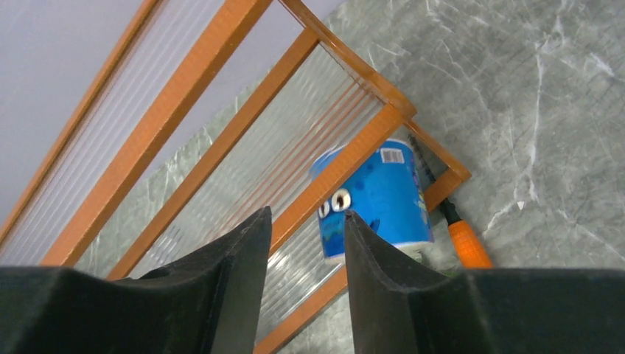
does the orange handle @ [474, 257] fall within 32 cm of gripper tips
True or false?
True.
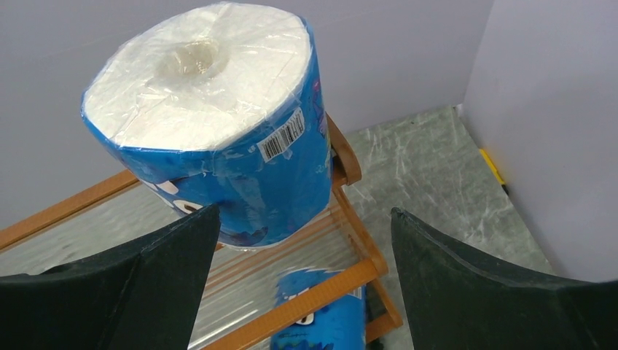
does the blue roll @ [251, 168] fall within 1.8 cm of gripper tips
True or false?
False.
